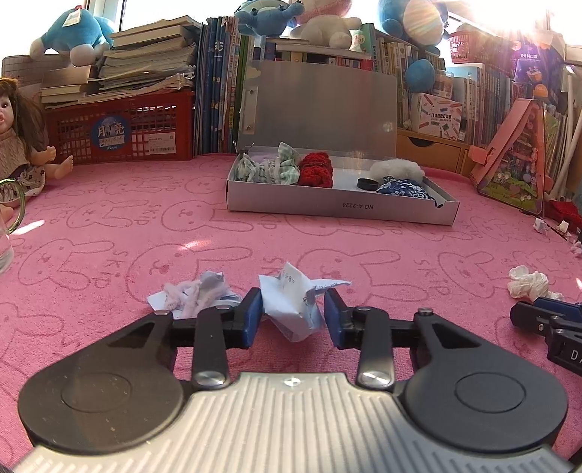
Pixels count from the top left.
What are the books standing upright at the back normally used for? They are normally used for reading.
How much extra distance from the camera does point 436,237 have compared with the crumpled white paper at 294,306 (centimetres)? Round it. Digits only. 17
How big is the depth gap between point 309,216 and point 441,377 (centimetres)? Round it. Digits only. 26
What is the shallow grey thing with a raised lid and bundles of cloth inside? An open box
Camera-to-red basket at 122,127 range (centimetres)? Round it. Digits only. 47
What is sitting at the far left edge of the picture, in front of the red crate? It is a doll with long brown hair.
